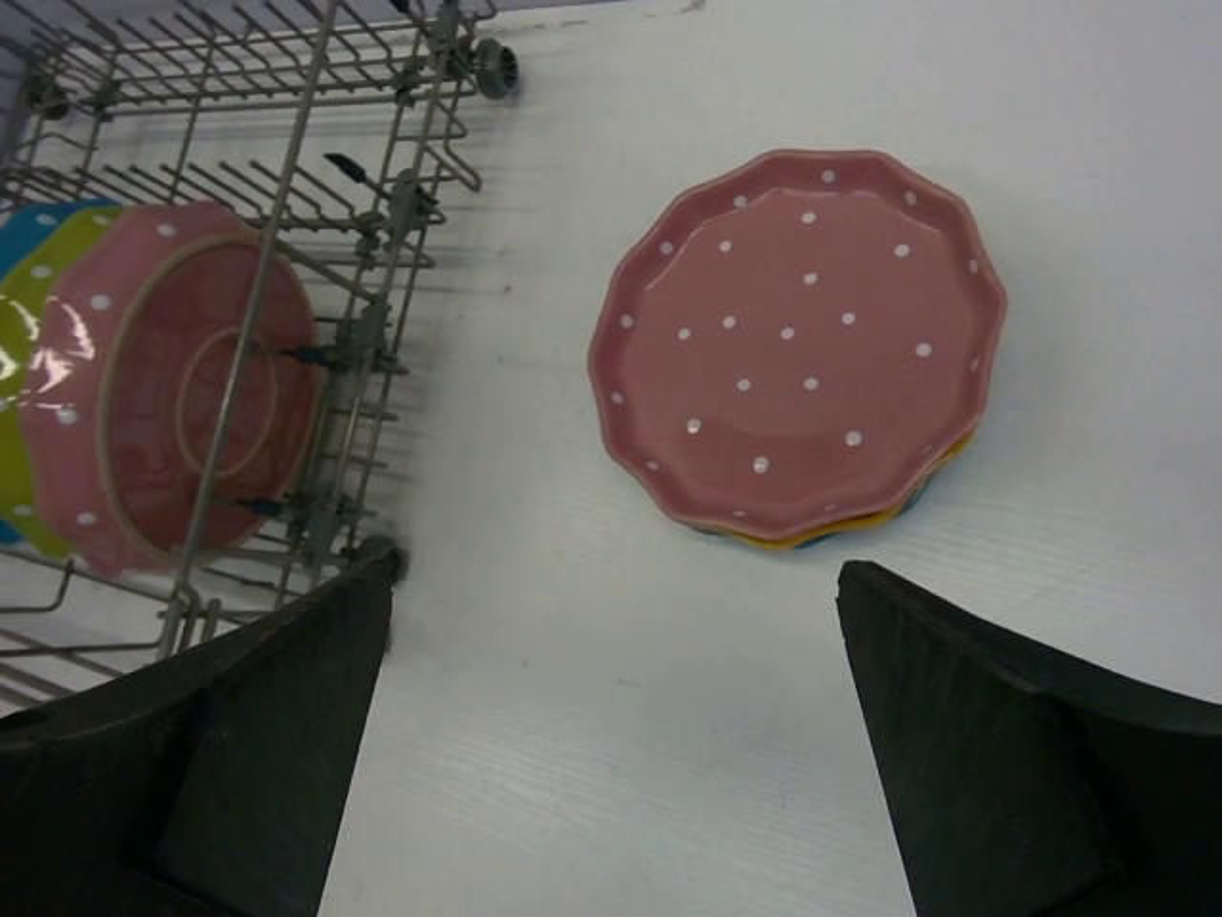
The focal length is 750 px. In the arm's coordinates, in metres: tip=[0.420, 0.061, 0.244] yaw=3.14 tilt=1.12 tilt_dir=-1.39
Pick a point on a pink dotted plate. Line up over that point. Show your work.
Pink dotted plate: pixel (799, 335)
Spot straight below the gripper: (788, 623)
Error right in the picture: about 0.022 m
Error up in the picture: about 0.129 m
Picture right, in the arm's axes = (cos(yaw), sin(yaw)) = (cos(3.14), sin(3.14)) = (-1.000, 0.002)
Picture up, in the arm's axes = (-sin(yaw), cos(yaw)) = (-0.002, -1.000)
Move = error right * picture right + error up * picture up = 0.022 * (-1.000, 0.002) + 0.129 * (-0.002, -1.000) = (-0.022, -0.129) m
Goal = tip + move = (0.420, 0.061) + (-0.022, -0.129) = (0.398, -0.068) m
Length of the move = sqrt((-0.022)^2 + (-0.129)^2) = 0.131 m
Already lined up (within 0.02 m)? 0.131 >= 0.02, so no
